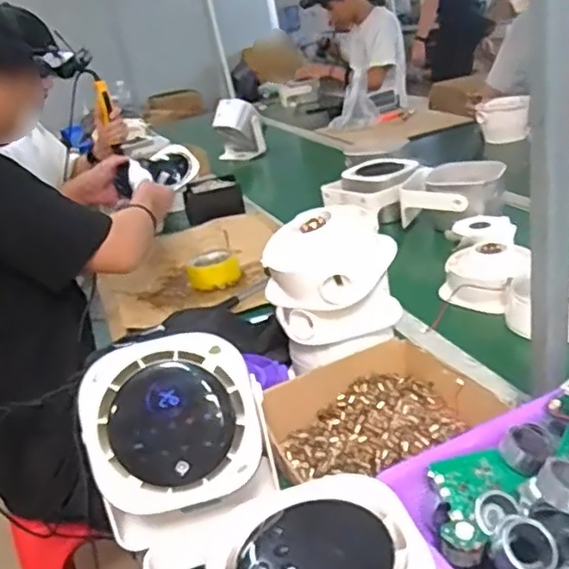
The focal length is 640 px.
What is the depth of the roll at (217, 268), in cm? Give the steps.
Endpoints: (185, 270), (241, 270)
Physical size ~ 10.2 cm
Size in pixels = 241 - 185 = 56 px
Distance = focal length * physical size / size in pixels = 640 * 10.2 / 56 = 116.6 cm
